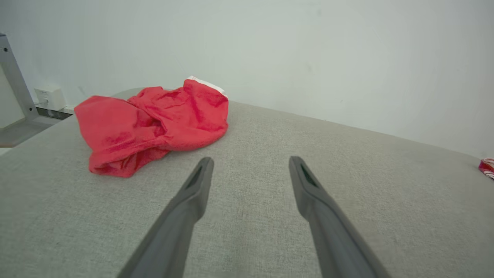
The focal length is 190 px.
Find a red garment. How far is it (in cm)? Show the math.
Pixel: (167, 121)
Opposite edges: (85, 141), (227, 114)
Span in pixels = sqrt((227 - 85)**2 + (141 - 114)**2) = 145 px
Real span ~ 18.3 cm
Distance from the camera = focal length * real span / span in pixels = 190 * 18.3 / 145 = 24.0 cm
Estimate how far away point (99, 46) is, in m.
0.66
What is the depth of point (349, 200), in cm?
22.5
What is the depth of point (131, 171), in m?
0.21
